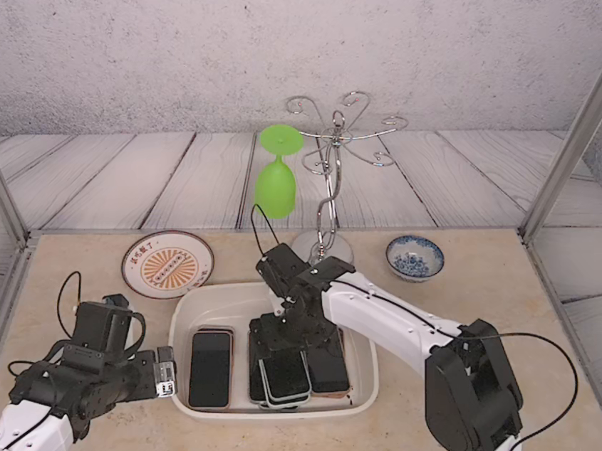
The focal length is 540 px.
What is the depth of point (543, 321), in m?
1.08
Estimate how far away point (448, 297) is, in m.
1.13
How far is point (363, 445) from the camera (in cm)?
91.0
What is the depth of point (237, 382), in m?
0.99
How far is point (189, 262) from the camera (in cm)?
117.9
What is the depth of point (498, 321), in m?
1.07
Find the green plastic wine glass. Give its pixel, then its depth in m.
(274, 197), 0.997 m
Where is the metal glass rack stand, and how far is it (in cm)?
(320, 241), 116.0 cm
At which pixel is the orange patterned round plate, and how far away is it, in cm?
(164, 264), 117.6 cm
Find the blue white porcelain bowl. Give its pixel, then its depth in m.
(413, 258), 1.168 m
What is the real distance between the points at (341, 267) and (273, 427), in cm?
35.2
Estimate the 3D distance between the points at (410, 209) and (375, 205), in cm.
8.3
